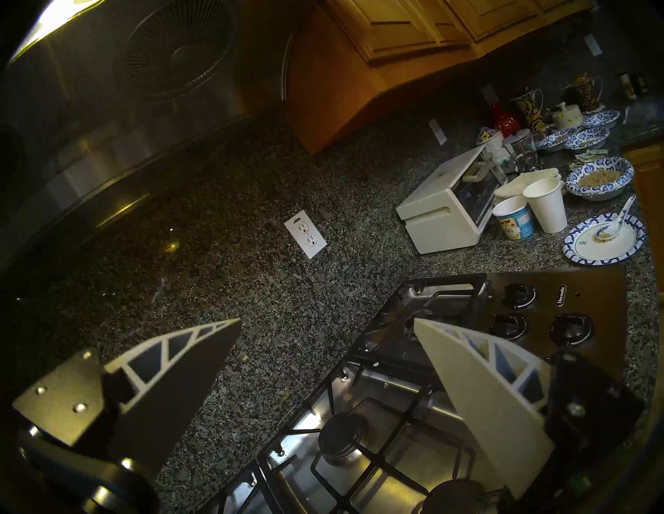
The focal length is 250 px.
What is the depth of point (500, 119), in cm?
116.9
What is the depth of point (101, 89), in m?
0.267
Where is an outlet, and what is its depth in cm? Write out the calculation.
Location: (301, 227)
Edges: (293, 216), (318, 251)
Size in pixels = sqrt((318 - 293)^2 + (251 - 216)^2) = 43 px
True size: about 11.1 cm
Depth = focal length * true size / size in pixels = 250 * 11.1 / 43 = 64.5 cm
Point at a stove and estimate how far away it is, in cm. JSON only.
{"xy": [379, 440], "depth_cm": 36.3}
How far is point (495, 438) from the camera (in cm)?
6.2
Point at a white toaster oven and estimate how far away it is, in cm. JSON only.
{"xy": [446, 215], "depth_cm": 68.9}
